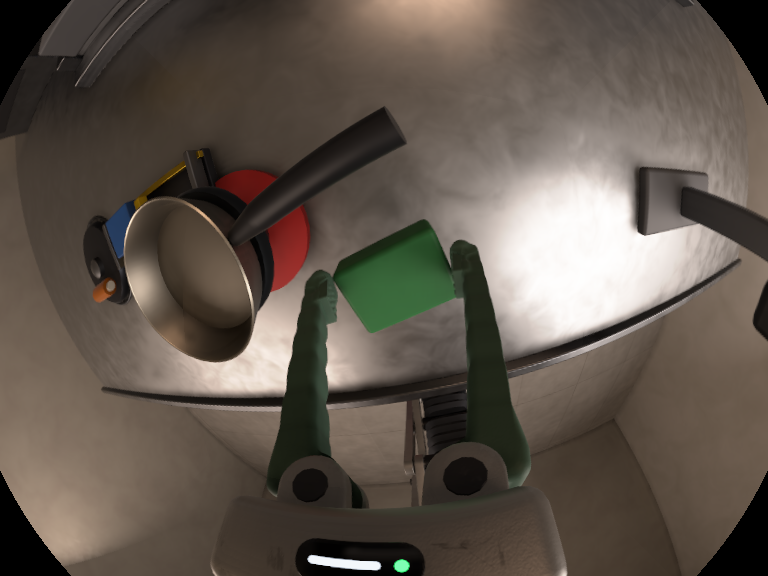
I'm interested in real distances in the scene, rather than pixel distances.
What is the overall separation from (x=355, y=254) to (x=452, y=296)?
75 millimetres

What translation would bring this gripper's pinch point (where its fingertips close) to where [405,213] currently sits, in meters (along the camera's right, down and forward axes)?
(0.021, -0.078, 0.126)

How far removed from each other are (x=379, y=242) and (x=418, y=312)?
0.057 metres

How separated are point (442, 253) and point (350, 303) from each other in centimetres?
7.1

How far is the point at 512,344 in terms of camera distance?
393mm

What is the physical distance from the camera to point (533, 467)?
2.077 m

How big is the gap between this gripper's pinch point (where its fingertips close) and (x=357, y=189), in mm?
158

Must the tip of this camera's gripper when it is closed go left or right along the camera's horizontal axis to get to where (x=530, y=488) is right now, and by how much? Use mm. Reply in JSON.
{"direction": "right", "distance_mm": 17}

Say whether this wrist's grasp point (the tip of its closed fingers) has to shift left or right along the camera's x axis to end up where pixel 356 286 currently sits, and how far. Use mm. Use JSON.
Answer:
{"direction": "left", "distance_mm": 24}

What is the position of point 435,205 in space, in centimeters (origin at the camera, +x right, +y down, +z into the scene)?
(6.2, -9.9, 29.3)

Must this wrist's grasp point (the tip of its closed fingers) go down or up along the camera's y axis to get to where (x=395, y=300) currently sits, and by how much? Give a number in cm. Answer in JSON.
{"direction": "down", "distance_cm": 2.0}

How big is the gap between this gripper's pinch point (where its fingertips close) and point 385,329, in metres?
0.217

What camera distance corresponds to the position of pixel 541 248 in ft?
1.030

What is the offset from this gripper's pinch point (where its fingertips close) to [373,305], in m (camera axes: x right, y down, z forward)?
(-0.012, 0.023, 0.004)

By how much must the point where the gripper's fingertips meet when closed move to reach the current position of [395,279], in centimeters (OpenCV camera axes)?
(0.2, 0.6, -0.5)

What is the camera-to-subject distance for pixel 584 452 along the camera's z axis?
1.927 m

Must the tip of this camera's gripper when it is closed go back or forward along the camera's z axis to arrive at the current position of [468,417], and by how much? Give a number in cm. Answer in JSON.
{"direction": "back", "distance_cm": 11.5}

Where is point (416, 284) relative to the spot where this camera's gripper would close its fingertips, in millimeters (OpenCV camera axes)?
(16, 9, -4)

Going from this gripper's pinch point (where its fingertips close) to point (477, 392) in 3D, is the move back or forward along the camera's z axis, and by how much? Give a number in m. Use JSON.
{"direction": "back", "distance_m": 0.110}

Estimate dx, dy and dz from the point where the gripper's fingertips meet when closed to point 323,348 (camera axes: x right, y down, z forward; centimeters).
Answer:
(-3.2, 3.8, -6.2)
